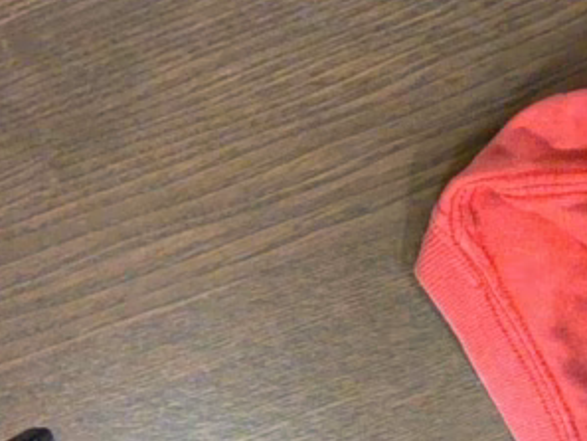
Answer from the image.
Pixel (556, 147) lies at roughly nineteen centimetres from the camera.
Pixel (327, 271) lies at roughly twenty-one centimetres from the camera.
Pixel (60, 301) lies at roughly twenty-three centimetres from the camera.
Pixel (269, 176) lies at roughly twenty-one centimetres from the camera.
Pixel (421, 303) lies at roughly twenty-one centimetres from the camera.
